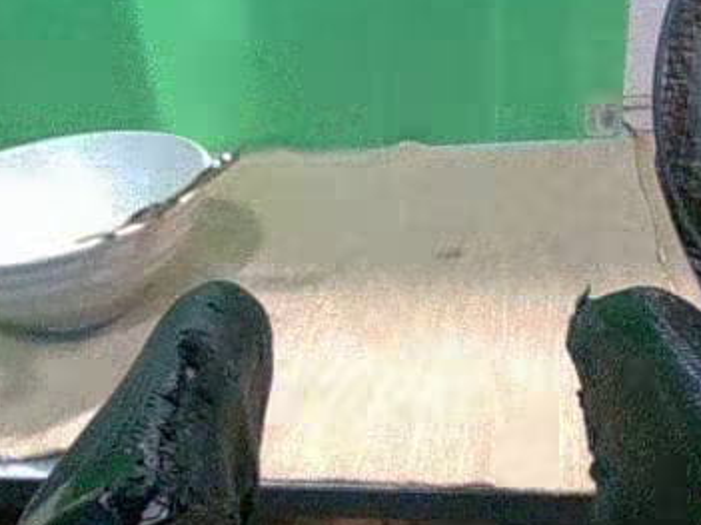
[request] I need to know which of the point at (240, 250) and the point at (664, 112) is farther from the camera.
[reply] The point at (664, 112)
[request] I'm trying to tell which is farther from the camera, the point at (640, 236) or the point at (38, 446).
[reply] The point at (640, 236)
[request] Distance of the point at (478, 328) from the lens?
[reply] 14.4 in
[request] The point at (606, 456) is how far from the camera?
[reply] 3.5 in
[request] Can you tell how far the point at (126, 14) is from the camera?
[reply] 22.5 in
